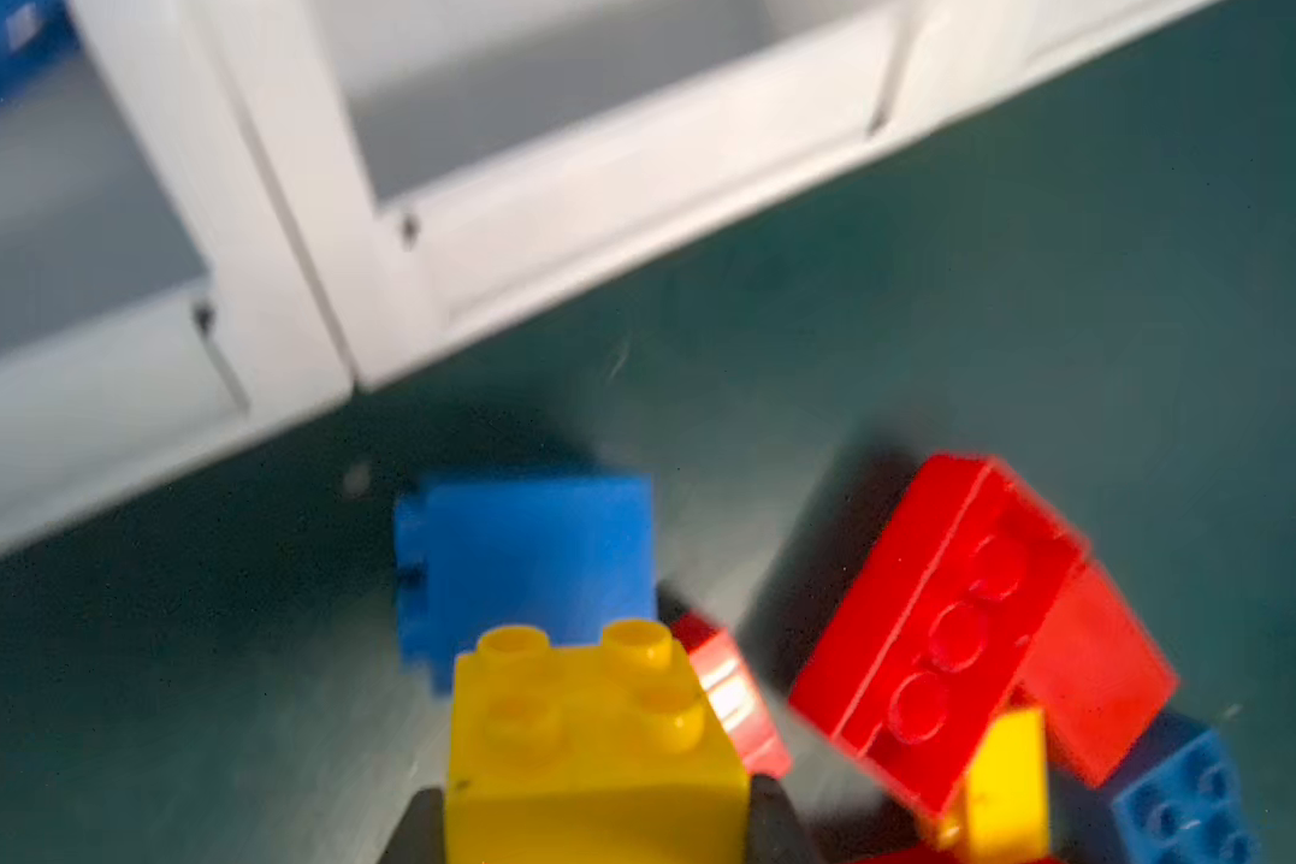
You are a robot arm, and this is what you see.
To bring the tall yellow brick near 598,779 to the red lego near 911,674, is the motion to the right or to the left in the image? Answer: right
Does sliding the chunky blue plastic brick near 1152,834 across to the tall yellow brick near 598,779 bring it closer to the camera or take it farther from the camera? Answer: closer
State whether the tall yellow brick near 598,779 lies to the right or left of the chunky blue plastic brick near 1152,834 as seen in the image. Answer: left
